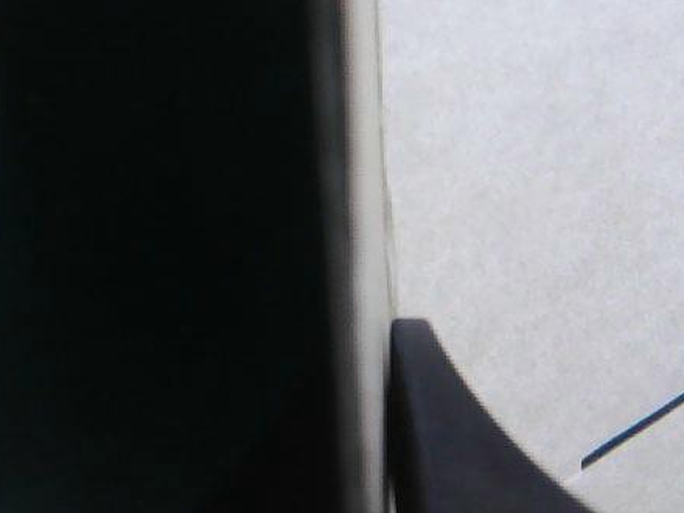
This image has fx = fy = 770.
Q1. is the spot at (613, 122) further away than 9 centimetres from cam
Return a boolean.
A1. True

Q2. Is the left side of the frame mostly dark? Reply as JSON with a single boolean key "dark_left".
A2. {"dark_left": true}

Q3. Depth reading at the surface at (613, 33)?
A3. 16.6 centimetres

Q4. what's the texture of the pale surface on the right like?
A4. It looks slightly mottled and grainy, in a pale grey-white.

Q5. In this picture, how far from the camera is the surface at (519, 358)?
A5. 18.4 centimetres

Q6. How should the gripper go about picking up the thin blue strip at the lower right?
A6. Move in slowly and close gently on it, since it looks thin and only part of it is in view.

